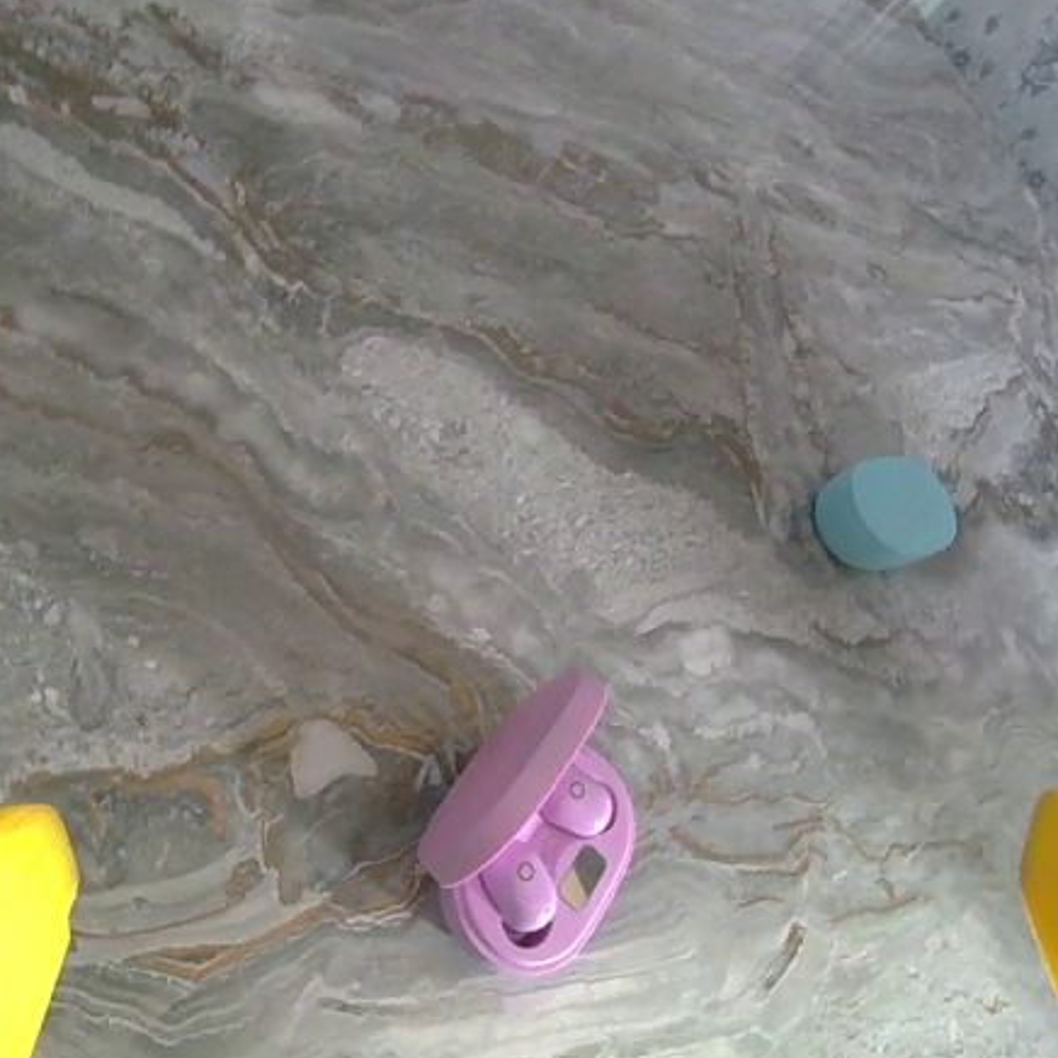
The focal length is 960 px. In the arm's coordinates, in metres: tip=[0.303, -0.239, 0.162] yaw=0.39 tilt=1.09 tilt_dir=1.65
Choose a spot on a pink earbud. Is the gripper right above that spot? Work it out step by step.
Pink earbud: at (578, 806)
Spot straight below the gripper: (193, 971)
Gap right in the image ≈ 0.082 m
Gap up in the image ≈ 0.040 m
Image right, in the arm's axes = (cos(yaw), sin(yaw)) = (cos(0.39), sin(0.39)) = (0.925, 0.380)
Image up, in the arm's axes = (-sin(yaw), cos(yaw)) = (-0.380, 0.925)
Move = gap right × image right + gap up × image up = 0.082 × (0.925, 0.380) + 0.040 × (-0.380, 0.925) = (0.061, 0.068) m
Goal = tip + move = (0.303, -0.239) + (0.061, 0.068) = (0.364, -0.171) m
Length of the move = √(0.061² + 0.068²) = 0.091 m
Lined up (within 0.02 m)? 0.091 ≥ 0.02, so no
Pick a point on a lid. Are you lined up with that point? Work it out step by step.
Lid: at (520, 765)
Spot straight below the gripper: (193, 971)
Gap right in the image ≈ 0.051 m
Gap up in the image ≈ 0.039 m
Image right, in the arm's axes = (cos(yaw), sin(yaw)) = (cos(0.39), sin(0.39)) = (0.925, 0.380)
Image up, in the arm's axes = (-sin(yaw), cos(yaw)) = (-0.380, 0.925)
Move = gap right × image right + gap up × image up = 0.051 × (0.925, 0.380) + 0.039 × (-0.380, 0.925) = (0.032, 0.055) m
Goal = tip + move = (0.303, -0.239) + (0.032, 0.055) = (0.335, -0.184) m
Length of the move = √(0.032² + 0.055²) = 0.064 m
Lined up (within 0.02 m)? 0.064 ≥ 0.02, so no
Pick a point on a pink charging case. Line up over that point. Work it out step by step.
Pink charging case: at (552, 850)
Spot straight below the gripper: (193, 971)
Gap right in the image ≈ 0.077 m
Gap up in the image ≈ 0.030 m
Image right, in the arm's axes = (cos(yaw), sin(yaw)) = (cos(0.39), sin(0.39)) = (0.925, 0.380)
Image up, in the arm's axes = (-sin(yaw), cos(yaw)) = (-0.380, 0.925)
Move = gap right × image right + gap up × image up = 0.077 × (0.925, 0.380) + 0.030 × (-0.380, 0.925) = (0.060, 0.057) m
Goal = tip + move = (0.303, -0.239) + (0.060, 0.057) = (0.363, -0.182) m
Length of the move = √(0.060² + 0.057²) = 0.083 m
Lined up to begin with (within 0.02 m)? 0.083 ≥ 0.02, so no
